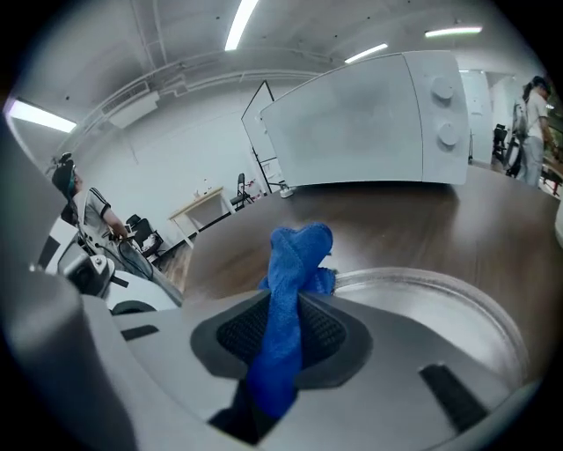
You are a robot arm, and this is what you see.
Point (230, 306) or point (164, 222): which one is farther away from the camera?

point (164, 222)

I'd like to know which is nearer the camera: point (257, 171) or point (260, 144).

point (260, 144)

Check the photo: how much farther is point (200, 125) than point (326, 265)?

about 1.99 metres

